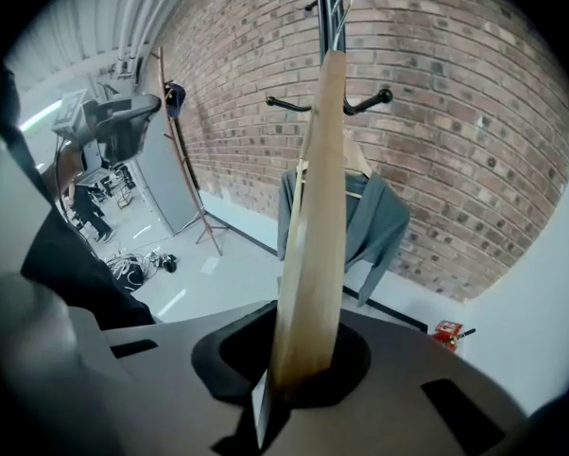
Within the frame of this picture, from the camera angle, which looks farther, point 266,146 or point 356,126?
point 266,146

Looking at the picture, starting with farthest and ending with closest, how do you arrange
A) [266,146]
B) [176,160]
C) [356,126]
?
[176,160], [266,146], [356,126]

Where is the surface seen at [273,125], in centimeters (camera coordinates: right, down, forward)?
(-5.6, -52.0, 63.3)

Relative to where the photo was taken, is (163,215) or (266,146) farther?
(163,215)

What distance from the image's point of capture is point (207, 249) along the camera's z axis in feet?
4.414

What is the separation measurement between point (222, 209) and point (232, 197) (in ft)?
1.023

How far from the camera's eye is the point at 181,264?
3.960 ft

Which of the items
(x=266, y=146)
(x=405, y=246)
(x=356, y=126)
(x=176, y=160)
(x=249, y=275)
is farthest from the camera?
(x=176, y=160)

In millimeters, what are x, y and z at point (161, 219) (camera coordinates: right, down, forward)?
(-1427, -108, 1353)

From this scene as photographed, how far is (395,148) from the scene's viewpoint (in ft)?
1.289

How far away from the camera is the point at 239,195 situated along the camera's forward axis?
46.38 inches

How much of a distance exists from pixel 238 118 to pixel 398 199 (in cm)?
91.7

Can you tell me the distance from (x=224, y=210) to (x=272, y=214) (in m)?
0.698

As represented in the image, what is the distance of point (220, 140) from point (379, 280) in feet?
4.233

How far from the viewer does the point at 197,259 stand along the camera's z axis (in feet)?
4.107

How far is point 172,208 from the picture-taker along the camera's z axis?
1.402m

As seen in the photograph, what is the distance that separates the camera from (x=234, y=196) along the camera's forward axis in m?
1.234

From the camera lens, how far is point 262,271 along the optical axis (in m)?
1.147

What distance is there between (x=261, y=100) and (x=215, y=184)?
972 millimetres

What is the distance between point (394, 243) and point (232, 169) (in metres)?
1.128

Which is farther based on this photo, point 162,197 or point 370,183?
point 162,197

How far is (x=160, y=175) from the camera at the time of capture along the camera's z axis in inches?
45.97

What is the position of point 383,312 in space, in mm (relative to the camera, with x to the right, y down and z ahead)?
(701, 601, 799)
